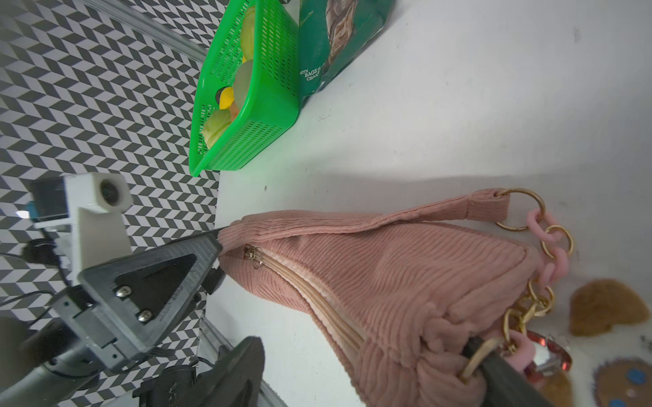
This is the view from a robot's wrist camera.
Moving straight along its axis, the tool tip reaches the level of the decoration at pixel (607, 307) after 3.0 cm.
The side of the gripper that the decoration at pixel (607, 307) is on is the right.
